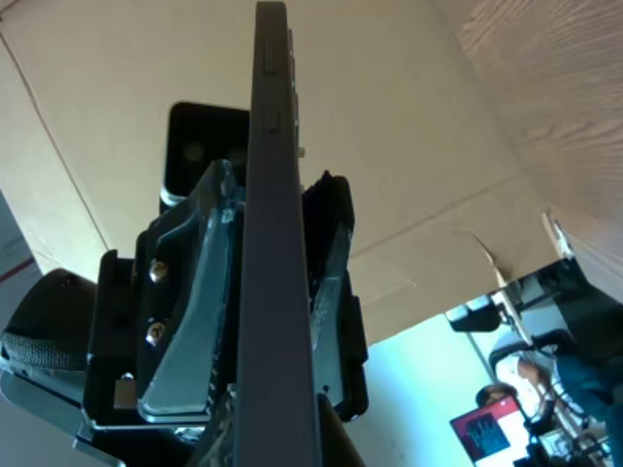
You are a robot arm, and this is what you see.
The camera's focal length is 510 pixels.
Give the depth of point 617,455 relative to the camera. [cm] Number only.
173.1
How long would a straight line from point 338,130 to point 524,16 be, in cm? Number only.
35.8
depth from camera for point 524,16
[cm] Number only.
48.8
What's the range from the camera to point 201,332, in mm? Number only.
135
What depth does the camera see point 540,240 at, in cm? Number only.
79.5
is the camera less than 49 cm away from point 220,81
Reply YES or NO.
NO
